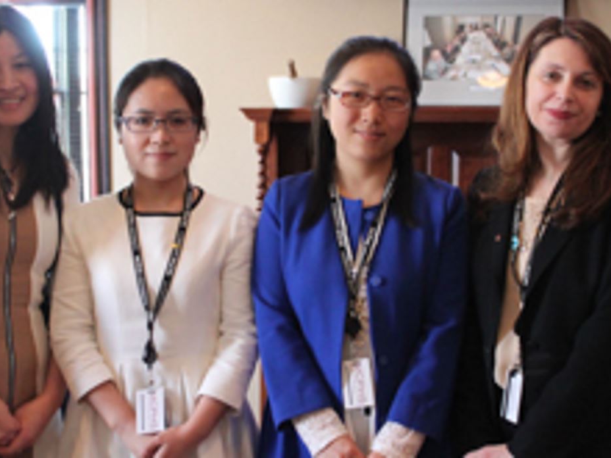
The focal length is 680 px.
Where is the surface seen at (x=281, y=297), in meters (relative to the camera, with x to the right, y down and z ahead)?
(-0.06, 0.16, 1.56)

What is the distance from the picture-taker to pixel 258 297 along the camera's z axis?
1.58m

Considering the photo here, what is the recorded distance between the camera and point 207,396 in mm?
1524

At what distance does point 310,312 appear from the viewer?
59.8 inches

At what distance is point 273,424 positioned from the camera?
161cm

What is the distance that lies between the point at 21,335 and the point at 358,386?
0.79 meters

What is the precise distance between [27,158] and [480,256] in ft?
3.65

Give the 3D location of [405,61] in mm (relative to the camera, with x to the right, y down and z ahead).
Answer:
(229, -384, 1574)

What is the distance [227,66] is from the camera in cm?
354

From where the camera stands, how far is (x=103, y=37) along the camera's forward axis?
140 inches

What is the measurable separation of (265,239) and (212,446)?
49cm

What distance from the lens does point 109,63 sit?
3.59 metres

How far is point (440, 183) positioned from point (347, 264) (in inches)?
11.9

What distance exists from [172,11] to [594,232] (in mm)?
2742

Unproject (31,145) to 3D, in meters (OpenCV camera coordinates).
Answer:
(-0.69, -0.21, 1.67)

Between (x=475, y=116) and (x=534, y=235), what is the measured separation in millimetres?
1423

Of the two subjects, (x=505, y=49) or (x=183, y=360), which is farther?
(x=505, y=49)

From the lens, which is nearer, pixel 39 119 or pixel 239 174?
pixel 39 119

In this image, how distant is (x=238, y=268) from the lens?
1625 mm

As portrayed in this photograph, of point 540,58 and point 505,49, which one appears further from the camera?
point 505,49

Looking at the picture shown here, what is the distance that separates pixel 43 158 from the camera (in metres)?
1.66
